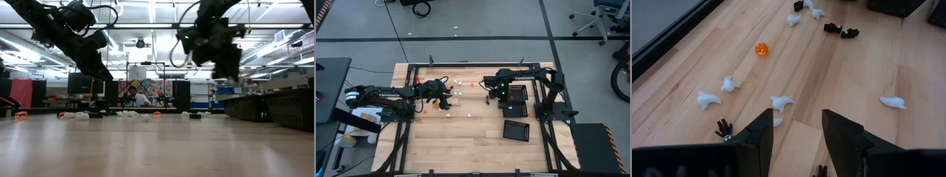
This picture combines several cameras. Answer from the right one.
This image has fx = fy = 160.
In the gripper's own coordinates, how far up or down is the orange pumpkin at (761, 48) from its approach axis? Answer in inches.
1.1 up
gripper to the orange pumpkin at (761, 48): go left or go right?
left
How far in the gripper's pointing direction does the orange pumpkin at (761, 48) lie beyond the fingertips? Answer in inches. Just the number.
7.3
